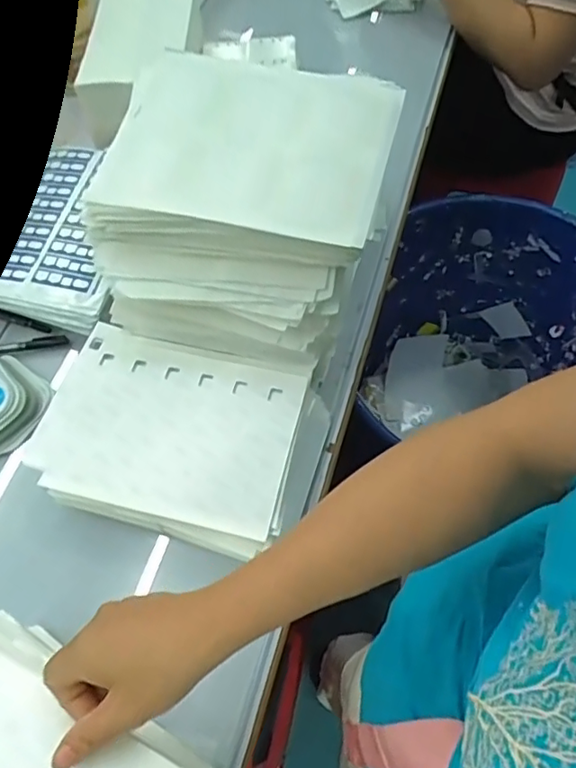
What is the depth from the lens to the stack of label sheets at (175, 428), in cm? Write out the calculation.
Opposite edges: (52, 398), (312, 480)
Real size across the line of sight: about 28.4 cm
Size in pixels = sqrt((312 - 52)^2 + (480 - 398)^2) = 273 px
Focal length: about 560 px
Depth = focal length * real size / size in pixels = 560 * 28.4 / 273 = 58.3 cm
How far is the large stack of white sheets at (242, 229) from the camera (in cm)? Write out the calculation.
Opposite edges: (284, 66), (207, 350)
Real size across the line of sight: about 31.8 cm
Size in pixels = sqrt((284 - 207)^2 + (350 - 66)^2) = 294 px
Depth = focal length * real size / size in pixels = 560 * 31.8 / 294 = 60.6 cm
